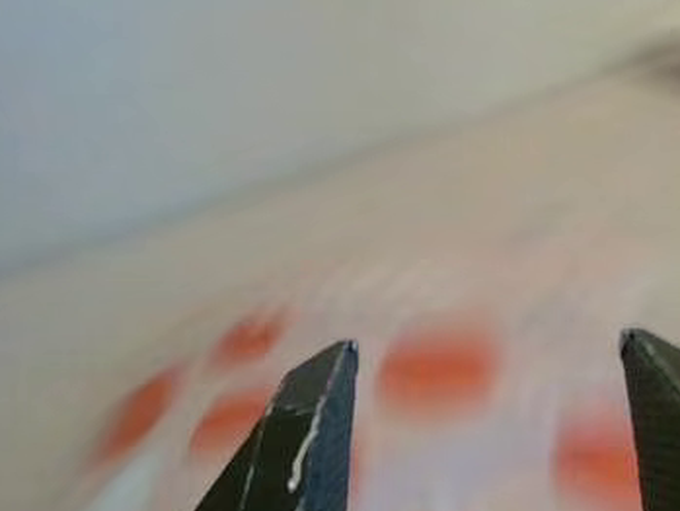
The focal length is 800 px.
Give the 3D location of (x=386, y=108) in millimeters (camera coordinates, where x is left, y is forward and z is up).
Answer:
(-54, 908, 169)

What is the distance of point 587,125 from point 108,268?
512mm

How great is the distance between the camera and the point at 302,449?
8.7 cm

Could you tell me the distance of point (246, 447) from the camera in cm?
9.0

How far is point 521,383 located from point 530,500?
0.279 ft

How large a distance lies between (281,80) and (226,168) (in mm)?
112

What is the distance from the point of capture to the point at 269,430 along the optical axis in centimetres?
9.1

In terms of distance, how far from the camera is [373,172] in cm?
87.5

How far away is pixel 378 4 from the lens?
836mm

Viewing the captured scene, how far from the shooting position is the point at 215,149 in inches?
33.95

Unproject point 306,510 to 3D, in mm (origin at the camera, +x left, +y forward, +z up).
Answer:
(3, 83, -26)

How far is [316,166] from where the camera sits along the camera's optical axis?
91.1cm

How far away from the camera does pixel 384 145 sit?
92.9 centimetres

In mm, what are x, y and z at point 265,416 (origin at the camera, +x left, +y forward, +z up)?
(8, 94, -19)

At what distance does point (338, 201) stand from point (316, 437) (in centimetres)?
73.7

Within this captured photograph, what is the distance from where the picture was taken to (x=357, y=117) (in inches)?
35.56

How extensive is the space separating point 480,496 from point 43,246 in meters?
0.626

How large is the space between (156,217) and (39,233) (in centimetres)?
11.3
